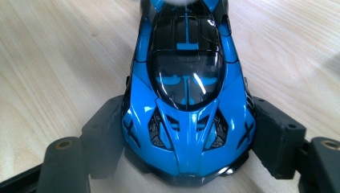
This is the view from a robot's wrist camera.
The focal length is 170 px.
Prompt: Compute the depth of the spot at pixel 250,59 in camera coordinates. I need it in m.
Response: 0.134m

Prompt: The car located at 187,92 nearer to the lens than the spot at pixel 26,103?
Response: yes

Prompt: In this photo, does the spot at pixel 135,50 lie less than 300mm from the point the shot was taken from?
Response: yes

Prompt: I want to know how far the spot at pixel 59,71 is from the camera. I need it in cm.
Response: 12.9cm

